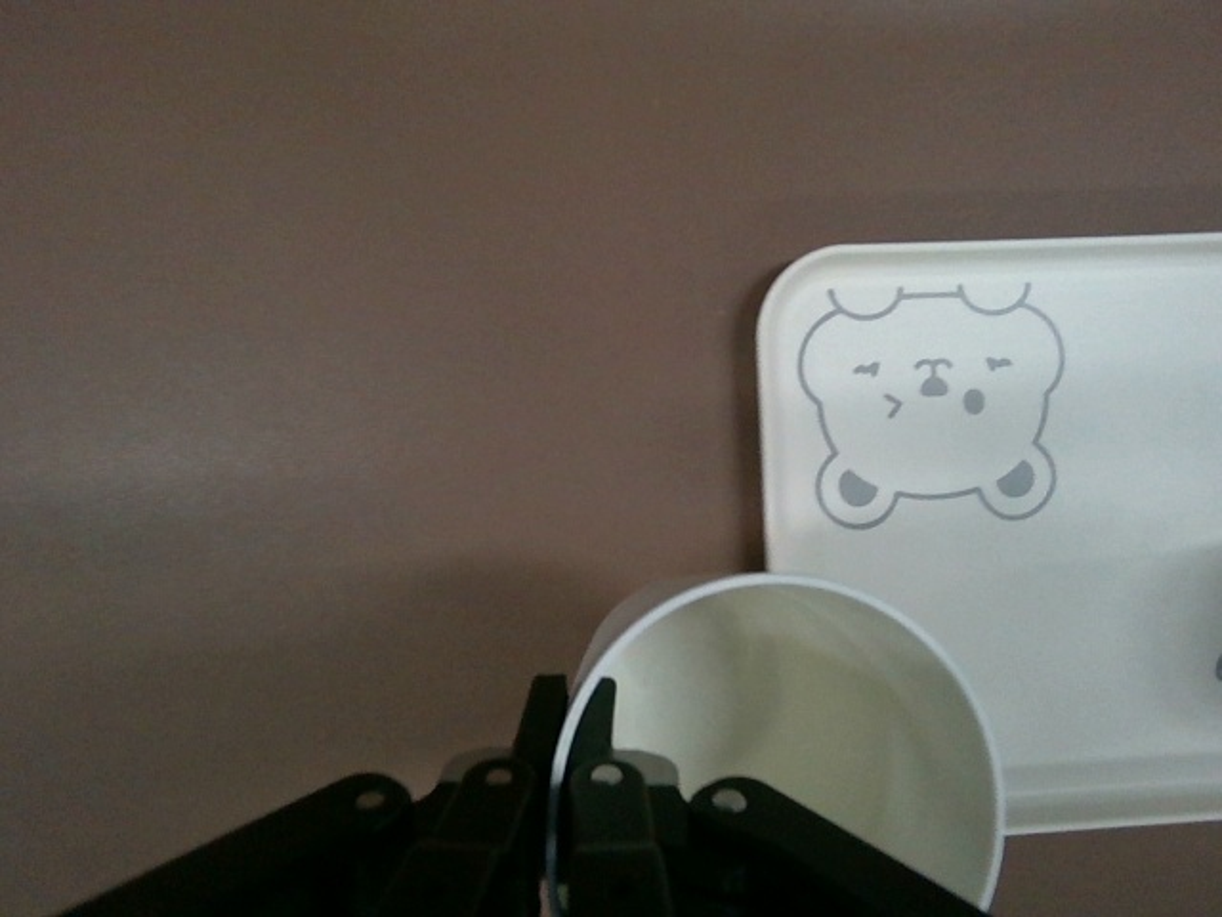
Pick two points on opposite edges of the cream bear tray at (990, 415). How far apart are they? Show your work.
Real size ~ 21.2 cm
Edge pixels: (988, 244), (1006, 803)
Size in the image = sqrt((1006 - 988)**2 + (803 - 244)**2) = 559 px
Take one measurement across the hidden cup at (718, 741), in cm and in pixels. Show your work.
Real size ~ 8.3 cm
Edge pixels: (560, 744), (990, 738)
Size in the image = sqrt((990 - 560)**2 + (744 - 738)**2) = 430 px
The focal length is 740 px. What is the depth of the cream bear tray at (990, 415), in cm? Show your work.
Depth = focal length * real size / size in the image = 740 * 21.2 / 559 = 28.1 cm
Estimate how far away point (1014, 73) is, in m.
0.280
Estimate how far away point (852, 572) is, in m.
0.278
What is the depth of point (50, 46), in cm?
26.2
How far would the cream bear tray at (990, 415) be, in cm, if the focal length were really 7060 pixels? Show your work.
Depth = focal length * real size / size in the image = 7060 * 21.2 / 559 = 267.7 cm
